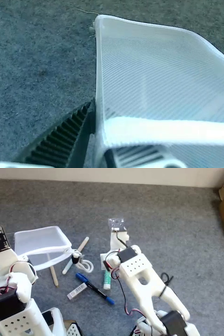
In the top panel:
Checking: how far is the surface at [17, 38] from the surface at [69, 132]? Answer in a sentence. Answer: The Euclidean distance from the surface at [17, 38] to the surface at [69, 132] measures 289 millimetres.
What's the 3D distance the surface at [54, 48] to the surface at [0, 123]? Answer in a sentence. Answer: The real-world distance between the surface at [54, 48] and the surface at [0, 123] is approximately 133 millimetres.
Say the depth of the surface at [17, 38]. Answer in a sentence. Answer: Looking through the camera, the surface at [17, 38] is about 336 millimetres away.
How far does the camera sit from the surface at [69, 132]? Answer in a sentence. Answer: Along the camera's viewing axis, the surface at [69, 132] is 99 millimetres out.
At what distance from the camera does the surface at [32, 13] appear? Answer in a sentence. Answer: The estimated depth of the surface at [32, 13] from the camera is 356 millimetres.
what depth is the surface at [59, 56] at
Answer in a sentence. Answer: Along the camera's viewing axis, the surface at [59, 56] is 324 millimetres out.
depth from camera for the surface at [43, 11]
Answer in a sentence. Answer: Looking through the camera, the surface at [43, 11] is about 357 millimetres away.
